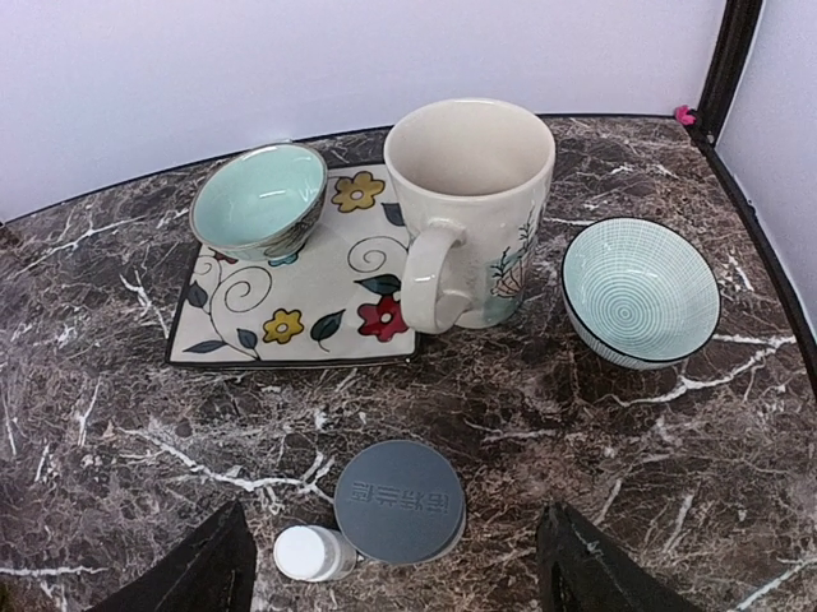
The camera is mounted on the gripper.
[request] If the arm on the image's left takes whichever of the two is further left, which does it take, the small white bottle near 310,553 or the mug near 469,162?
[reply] the small white bottle
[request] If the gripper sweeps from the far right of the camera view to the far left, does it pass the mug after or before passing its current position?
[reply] before
